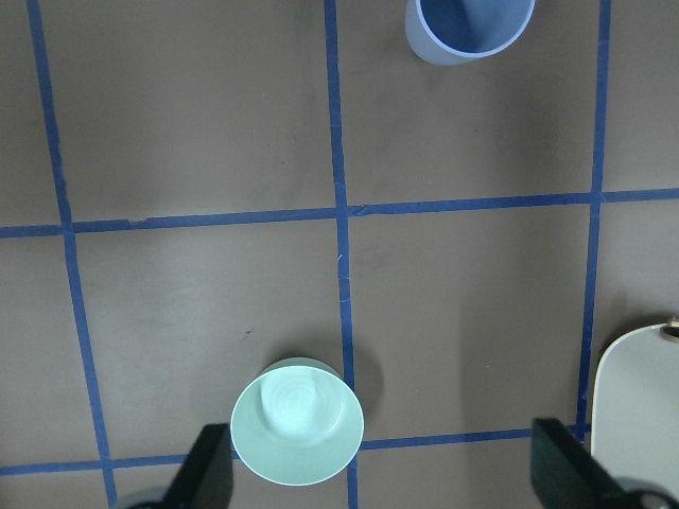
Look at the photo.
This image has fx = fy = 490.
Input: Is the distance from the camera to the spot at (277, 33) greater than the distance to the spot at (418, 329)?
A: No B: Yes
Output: A: No
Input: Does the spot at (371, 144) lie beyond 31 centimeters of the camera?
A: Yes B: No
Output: A: Yes
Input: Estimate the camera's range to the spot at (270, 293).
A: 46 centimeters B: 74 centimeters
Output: A: 46 centimeters
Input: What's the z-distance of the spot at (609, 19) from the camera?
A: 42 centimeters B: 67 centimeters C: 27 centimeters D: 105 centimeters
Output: A: 42 centimeters
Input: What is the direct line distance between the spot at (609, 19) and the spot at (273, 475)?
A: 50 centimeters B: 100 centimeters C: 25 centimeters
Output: A: 50 centimeters
